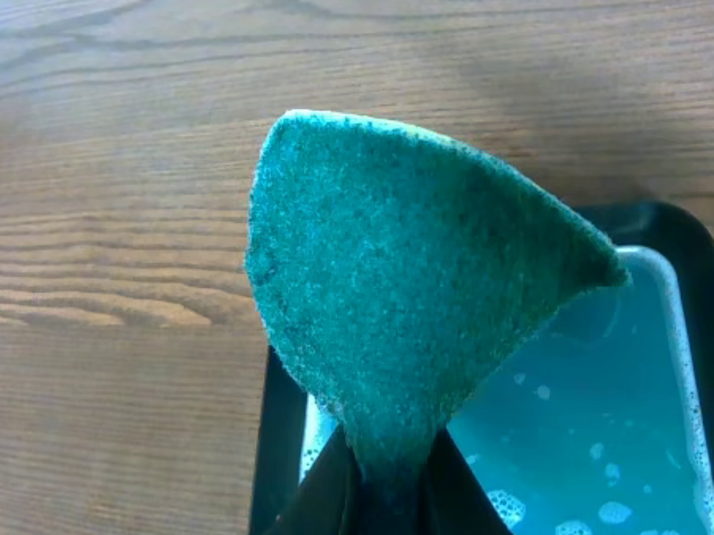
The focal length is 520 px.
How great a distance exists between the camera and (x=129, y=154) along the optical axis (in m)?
0.367

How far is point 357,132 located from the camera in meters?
0.078

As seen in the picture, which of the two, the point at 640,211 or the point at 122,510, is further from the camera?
the point at 122,510

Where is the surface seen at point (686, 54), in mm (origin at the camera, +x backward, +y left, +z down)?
(-265, -179, -116)

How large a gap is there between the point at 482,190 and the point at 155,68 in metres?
0.384

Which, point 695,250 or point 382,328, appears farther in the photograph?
point 695,250

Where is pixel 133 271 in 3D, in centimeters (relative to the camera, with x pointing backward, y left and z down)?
(-32.7, 13.7, 0.2)

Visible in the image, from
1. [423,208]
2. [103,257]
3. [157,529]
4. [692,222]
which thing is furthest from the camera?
[103,257]

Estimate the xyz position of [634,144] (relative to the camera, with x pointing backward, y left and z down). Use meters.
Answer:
(-0.256, -0.144, -0.064)

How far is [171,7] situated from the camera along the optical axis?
0.415m

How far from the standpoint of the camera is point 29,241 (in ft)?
1.201

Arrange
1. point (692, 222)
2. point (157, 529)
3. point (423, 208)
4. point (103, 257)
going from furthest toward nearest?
point (103, 257), point (157, 529), point (692, 222), point (423, 208)

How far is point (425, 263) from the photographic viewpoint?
0.077m

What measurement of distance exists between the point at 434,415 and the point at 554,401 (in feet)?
0.526

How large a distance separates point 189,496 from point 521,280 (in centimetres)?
24.0

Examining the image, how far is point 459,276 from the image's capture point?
7.8 centimetres

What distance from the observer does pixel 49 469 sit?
0.293 m

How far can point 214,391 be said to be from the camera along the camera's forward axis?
0.915ft

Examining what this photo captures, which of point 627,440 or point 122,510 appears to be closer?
point 627,440

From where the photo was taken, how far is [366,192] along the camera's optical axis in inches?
3.08

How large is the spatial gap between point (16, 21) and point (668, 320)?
56.5 cm

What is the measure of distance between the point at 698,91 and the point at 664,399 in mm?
165

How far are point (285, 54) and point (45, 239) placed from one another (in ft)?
0.678
